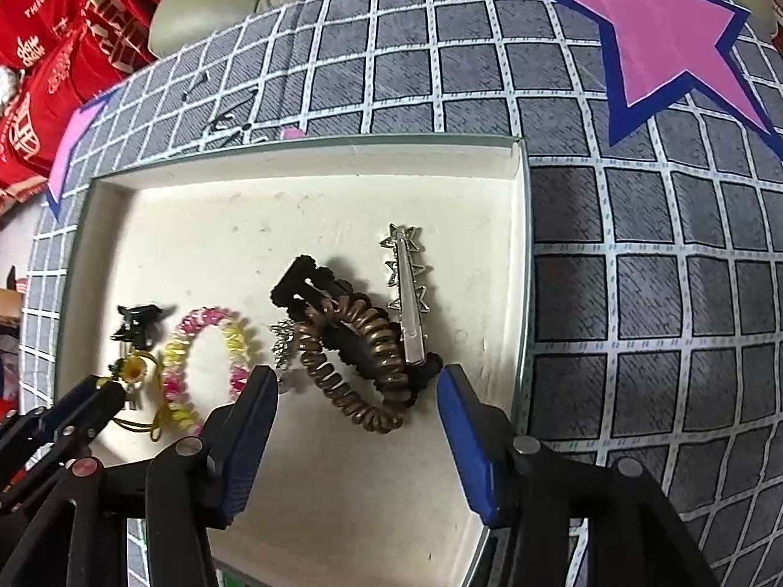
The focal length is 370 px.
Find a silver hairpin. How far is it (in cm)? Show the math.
Pixel: (400, 238)
Opposite edges: (398, 226), (416, 364)
Size in the image = √((416 - 398)² + (364 - 226)²) = 139 px
Actual size ≈ 6.1 cm
Distance from the camera = focal length · actual size / size in the image = 370 · 6.1 / 139 = 16.2 cm
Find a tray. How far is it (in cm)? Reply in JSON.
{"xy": [360, 527], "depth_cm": 14.9}
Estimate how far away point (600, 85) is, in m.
0.15
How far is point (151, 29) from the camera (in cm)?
45.8
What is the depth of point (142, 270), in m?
0.23
